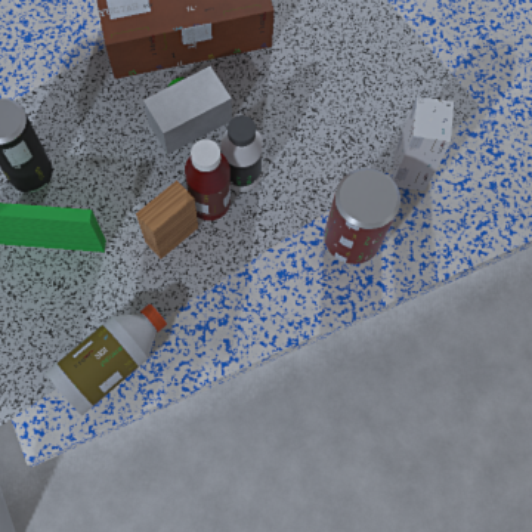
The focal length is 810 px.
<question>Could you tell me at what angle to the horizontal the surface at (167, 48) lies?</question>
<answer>Approximately 90 degrees.</answer>
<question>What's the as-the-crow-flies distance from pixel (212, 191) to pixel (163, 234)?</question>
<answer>Approximately 2.7 inches.</answer>
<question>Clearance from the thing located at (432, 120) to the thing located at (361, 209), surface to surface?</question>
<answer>Approximately 1.8 inches.</answer>
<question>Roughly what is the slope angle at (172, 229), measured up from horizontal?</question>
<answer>Approximately 90 degrees.</answer>
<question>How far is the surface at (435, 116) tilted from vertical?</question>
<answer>Approximately 90 degrees.</answer>
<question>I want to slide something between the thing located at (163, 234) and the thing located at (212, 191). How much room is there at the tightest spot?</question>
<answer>Approximately 0.3 inches.</answer>
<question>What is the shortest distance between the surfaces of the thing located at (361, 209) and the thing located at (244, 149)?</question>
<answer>Approximately 3.7 inches.</answer>
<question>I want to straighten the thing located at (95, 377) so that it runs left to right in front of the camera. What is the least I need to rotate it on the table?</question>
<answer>Approximately 43 degrees.</answer>
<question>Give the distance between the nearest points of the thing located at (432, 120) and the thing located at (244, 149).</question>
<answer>Approximately 6.0 inches.</answer>
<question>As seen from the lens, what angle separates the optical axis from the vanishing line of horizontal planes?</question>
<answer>Approximately 72 degrees.</answer>
